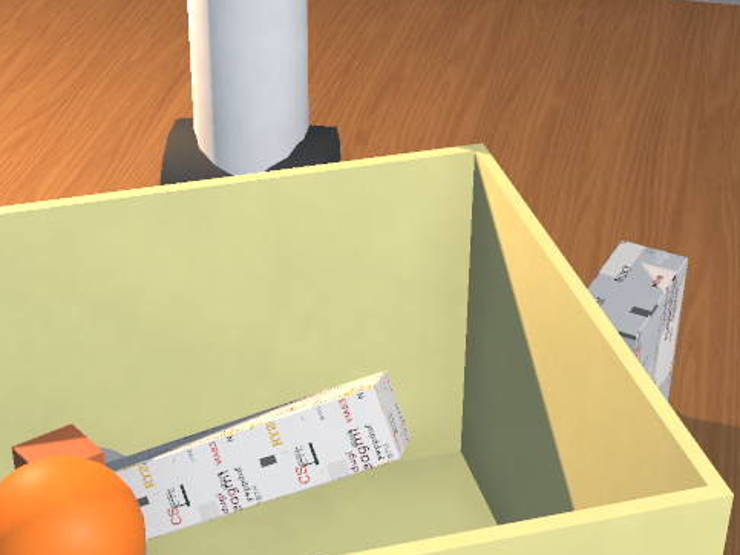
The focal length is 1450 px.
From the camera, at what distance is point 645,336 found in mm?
754

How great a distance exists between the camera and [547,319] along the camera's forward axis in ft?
2.407

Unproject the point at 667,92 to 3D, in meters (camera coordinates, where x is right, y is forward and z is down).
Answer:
(0.278, 1.361, -0.172)

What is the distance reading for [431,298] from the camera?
0.857 m

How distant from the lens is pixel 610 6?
5.015 feet

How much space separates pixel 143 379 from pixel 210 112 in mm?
170

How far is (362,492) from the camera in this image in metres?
0.896

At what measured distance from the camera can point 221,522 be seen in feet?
2.868

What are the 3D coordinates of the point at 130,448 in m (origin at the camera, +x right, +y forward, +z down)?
(-0.141, 0.858, 0.101)

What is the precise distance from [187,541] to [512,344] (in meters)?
0.230

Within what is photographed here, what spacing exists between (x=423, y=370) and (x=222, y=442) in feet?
0.680

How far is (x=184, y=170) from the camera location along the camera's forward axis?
0.901 metres

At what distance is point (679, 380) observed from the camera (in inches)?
39.20

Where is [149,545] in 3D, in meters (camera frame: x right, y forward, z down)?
(-0.130, 0.858, 0.157)

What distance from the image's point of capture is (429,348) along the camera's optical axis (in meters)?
0.877

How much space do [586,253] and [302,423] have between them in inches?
18.92

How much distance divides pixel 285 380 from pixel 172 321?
84 mm
